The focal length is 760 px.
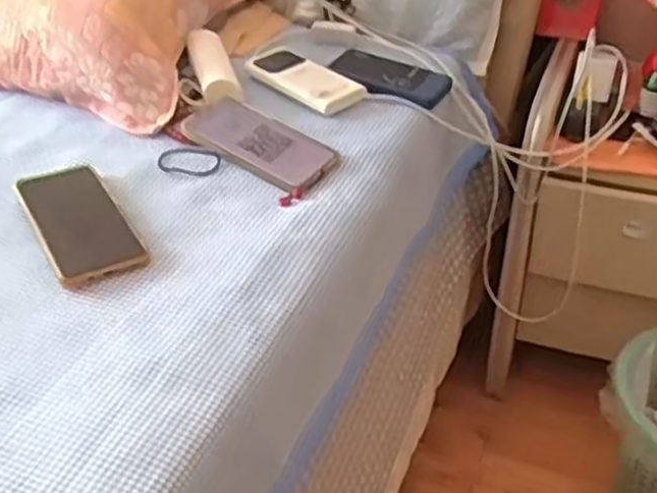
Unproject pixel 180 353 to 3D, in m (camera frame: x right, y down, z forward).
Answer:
(-0.112, 0.081, 0.580)

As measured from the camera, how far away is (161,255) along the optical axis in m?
0.671

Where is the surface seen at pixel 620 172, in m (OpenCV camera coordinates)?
(0.364, -0.092, 0.952)

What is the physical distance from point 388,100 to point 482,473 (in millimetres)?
551

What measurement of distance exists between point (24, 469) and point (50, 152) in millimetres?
390

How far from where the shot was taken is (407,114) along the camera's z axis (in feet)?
2.882

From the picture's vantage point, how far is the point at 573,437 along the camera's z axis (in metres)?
1.127

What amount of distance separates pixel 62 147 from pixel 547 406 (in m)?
0.790

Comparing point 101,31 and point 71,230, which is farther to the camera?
point 101,31

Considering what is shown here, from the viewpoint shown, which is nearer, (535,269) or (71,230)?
(71,230)

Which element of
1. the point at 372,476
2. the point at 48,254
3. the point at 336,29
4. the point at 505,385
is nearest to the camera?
the point at 48,254

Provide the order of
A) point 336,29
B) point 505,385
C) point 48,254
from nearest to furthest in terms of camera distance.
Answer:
point 48,254 → point 336,29 → point 505,385

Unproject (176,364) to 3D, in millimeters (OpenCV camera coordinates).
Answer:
(-113, 88, 571)

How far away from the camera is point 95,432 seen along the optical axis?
532 mm

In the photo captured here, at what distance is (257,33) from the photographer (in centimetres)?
103.8

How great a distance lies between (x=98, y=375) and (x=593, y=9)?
0.989 metres

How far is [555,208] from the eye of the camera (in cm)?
98.6

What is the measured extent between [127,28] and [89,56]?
0.056 meters

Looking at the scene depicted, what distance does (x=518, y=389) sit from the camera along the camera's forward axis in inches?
46.45

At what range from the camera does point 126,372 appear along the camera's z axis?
56.3 centimetres

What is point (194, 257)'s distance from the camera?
67.2 cm

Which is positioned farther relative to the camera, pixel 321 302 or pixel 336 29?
pixel 336 29

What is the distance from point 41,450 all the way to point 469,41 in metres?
0.778
